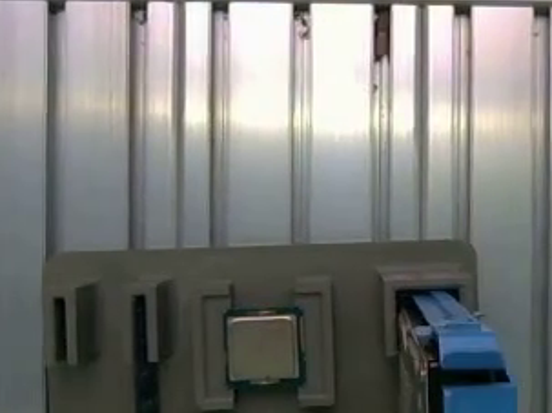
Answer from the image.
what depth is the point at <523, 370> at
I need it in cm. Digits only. 34
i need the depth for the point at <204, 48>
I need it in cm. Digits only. 37
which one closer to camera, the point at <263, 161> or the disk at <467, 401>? disk at <467, 401>
